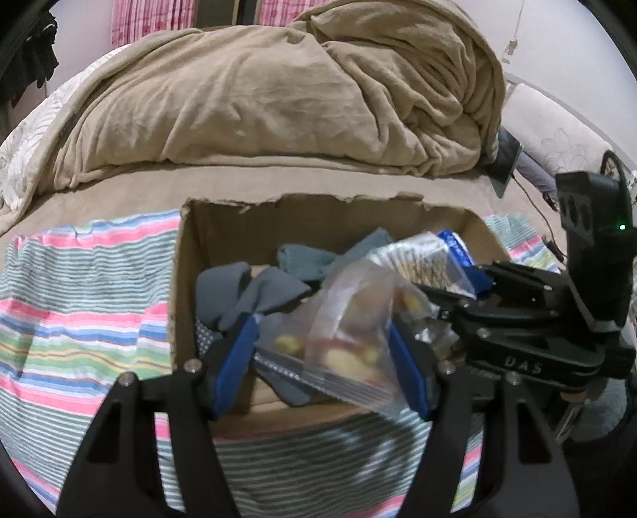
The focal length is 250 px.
1. What's the as-the-crow-flies distance from the spot at pixel [280, 89] to the spot at pixel [285, 246] (m)?
Approximately 0.255 m.
2. Using depth, how far is the spot at pixel [376, 365] from the heaped tan blanket near [279, 100] (m)?
Close to 0.340 m.
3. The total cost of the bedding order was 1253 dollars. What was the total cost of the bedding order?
The total cost of the bedding order was 1253 dollars.
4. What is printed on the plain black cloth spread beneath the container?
The cloth is striped and multicoloured, not plain black.
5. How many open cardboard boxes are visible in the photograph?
There is one open cardboard box.
6. How far off is the heaped tan blanket near [279, 100] from whoever took this picture (m)?
0.290 m.
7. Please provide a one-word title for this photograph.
Unpacking
